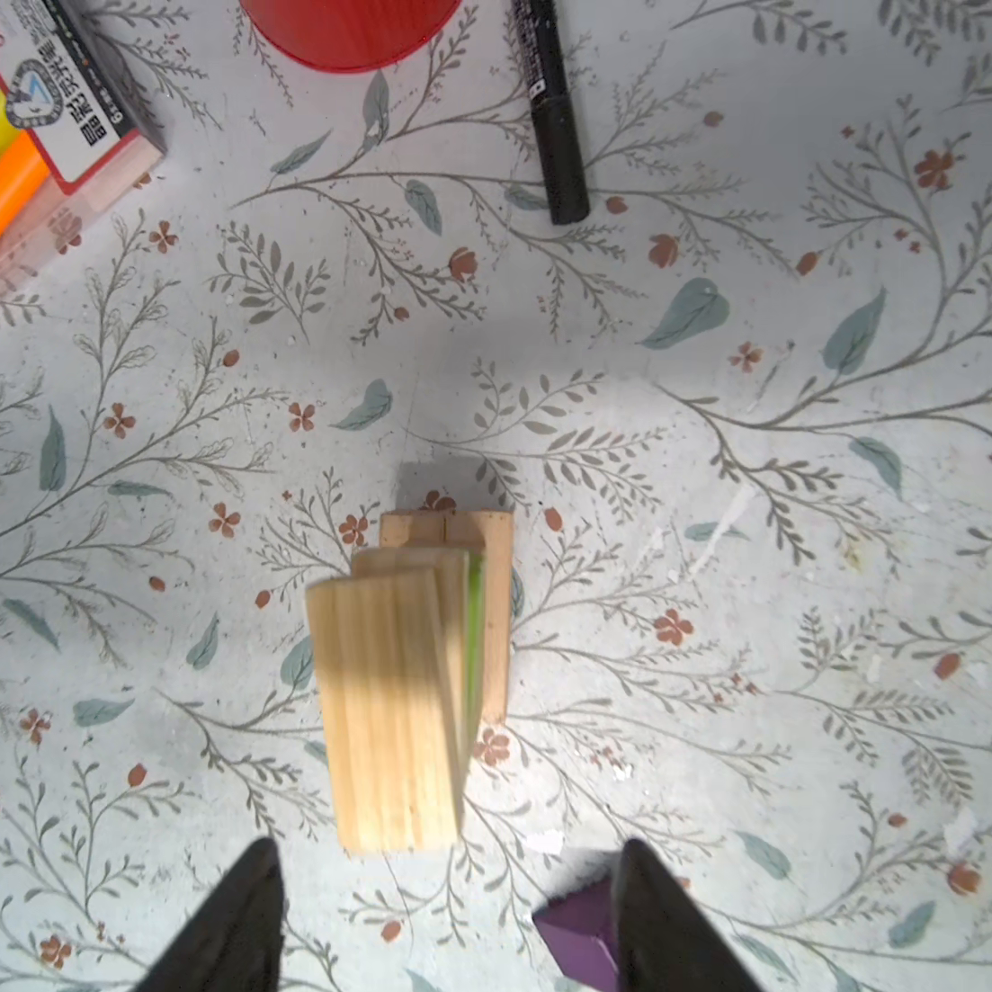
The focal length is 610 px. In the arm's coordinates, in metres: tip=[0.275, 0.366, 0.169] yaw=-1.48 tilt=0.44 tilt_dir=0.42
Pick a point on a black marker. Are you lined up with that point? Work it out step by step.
Black marker: at (549, 99)
Where the gripper would land: (479, 730)
Gap right in the image ≈ 0.018 m
Gap up in the image ≈ 0.190 m
Image right, in the arm's axes = (cos(yaw), sin(yaw)) = (cos(-1.48), sin(-1.48)) = (0.091, -0.996)
Image up, in the arm's axes = (-sin(yaw), cos(yaw)) = (0.996, 0.091)
Move = gap right × image right + gap up × image up = 0.018 × (0.091, -0.996) + 0.190 × (0.996, 0.091) = (0.191, -0.001) m
New position = tip + move = (0.275, 0.366) + (0.191, -0.001) = (0.466, 0.365) m
Distance to move = √(0.191² + (-0.001)²) = 0.191 m
Lined up (within 0.02 m)? 0.191 ≥ 0.02, so no
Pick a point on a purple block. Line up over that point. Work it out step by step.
Purple block: at (574, 924)
Where the gripper would land: (479, 730)
Gap right in the image ≈ 0.030 m
Gap up in the image ≈ -0.104 m
Image right, in the arm's axes = (cos(yaw), sin(yaw)) = (cos(-1.48), sin(-1.48)) = (0.091, -0.996)
Image up, in the arm's axes = (-sin(yaw), cos(yaw)) = (0.996, 0.091)
Move = gap right × image right + gap up × image up = 0.030 × (0.091, -0.996) + (-0.104) × (0.996, 0.091) = (-0.101, -0.039) m
New position = tip + move = (0.275, 0.366) + (-0.101, -0.039) = (0.174, 0.327) m
Distance to move = √((-0.101)² + (-0.039)²) = 0.108 m
Lined up to begin with (within 0.02 m)? 0.108 ≥ 0.02, so no
